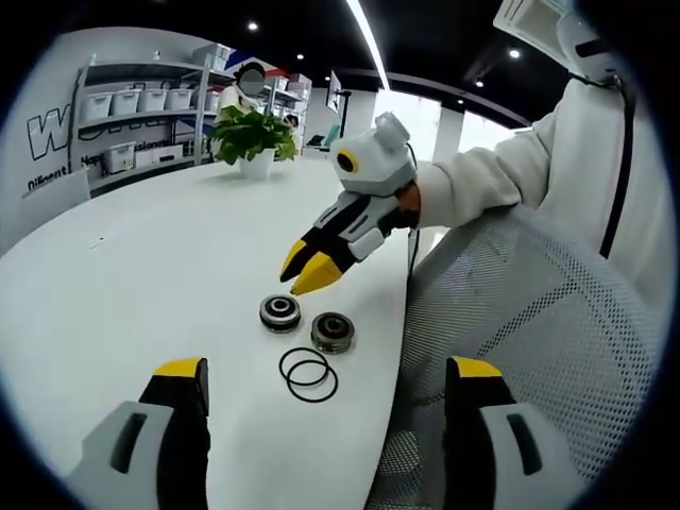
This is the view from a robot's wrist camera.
Does the width of the small metal wheel at pixel (279, 310) exceed 0.03 meters?
yes
Does the bright strip light at pixel (380, 68) or the small metal wheel at pixel (279, 310) sit farther from the camera?
bright strip light
